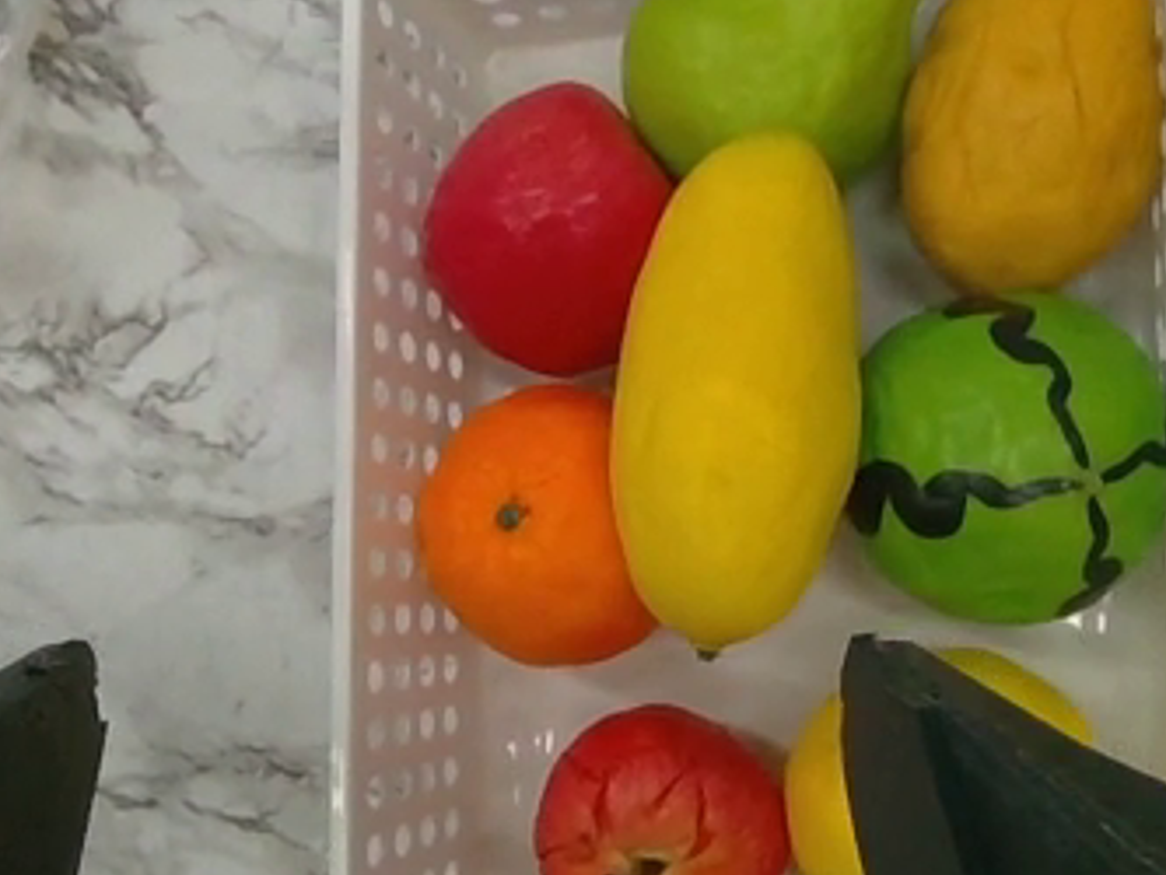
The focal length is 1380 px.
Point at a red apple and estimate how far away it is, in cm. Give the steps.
Pixel: (663, 841)
Opposite edges: (544, 873), (780, 794)
Size in pixels = √((780 - 544)² + (873 - 794)²) = 249 px
Actual size ≈ 6.2 cm
Distance = focal length · actual size / size in pixels = 1380 · 6.2 / 249 = 34.4 cm
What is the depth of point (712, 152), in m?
0.35
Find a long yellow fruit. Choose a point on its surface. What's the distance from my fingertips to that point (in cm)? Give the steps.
Where the fingertips would meet: at (475, 673), depth ≈ 14.9 cm
Long yellow fruit: at (740, 358), depth ≈ 29.9 cm
Forward = object depth - fingertip depth = 29.9 - 14.9 = 15.0 cm
Right of the fingertips ≈ 5.2 cm
Down from the fingertips ≈ -4.9 cm
Total distance = √(forward² + right² + down²) = √(15.0² + 5.2² + (-4.9)²) = 16.6 cm
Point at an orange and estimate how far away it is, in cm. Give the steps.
Pixel: (523, 554)
Opposite edges: (500, 400), (552, 664)
Size in pixels = √((552 - 500)² + (664 - 400)²) = 269 px
Actual size ≈ 7.0 cm
Distance = focal length · actual size / size in pixels = 1380 · 7.0 / 269 = 35.9 cm
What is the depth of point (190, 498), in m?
0.46
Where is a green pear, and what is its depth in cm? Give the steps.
Pixel: (779, 29)
Opposite edges: (636, 16), (913, 28)
Size in pixels = √((913 - 636)² + (28 - 16)²) = 277 px
Actual size ≈ 7.0 cm
Distance = focal length · actual size / size in pixels = 1380 · 7.0 / 277 = 34.9 cm
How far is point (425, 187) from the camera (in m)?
0.39
